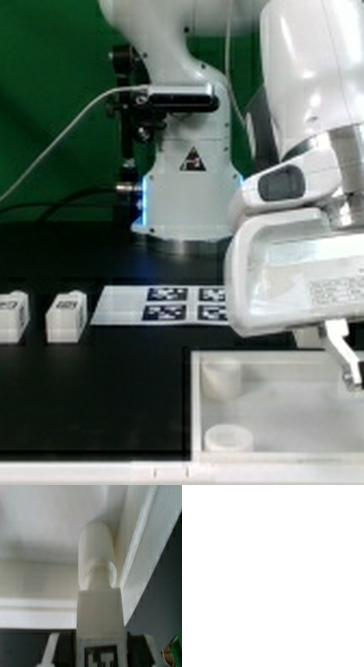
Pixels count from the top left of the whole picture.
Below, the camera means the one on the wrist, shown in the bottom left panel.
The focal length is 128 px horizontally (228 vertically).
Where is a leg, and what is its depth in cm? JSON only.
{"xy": [102, 574], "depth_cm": 8.6}
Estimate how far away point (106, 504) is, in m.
0.11
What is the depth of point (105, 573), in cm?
9.1
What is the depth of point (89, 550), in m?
0.10
